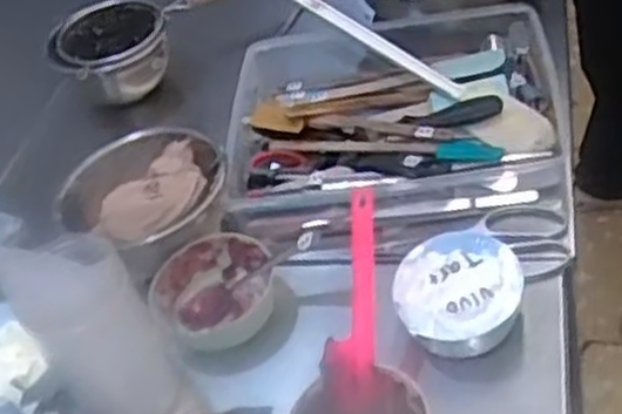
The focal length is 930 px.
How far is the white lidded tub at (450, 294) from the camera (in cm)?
83.9
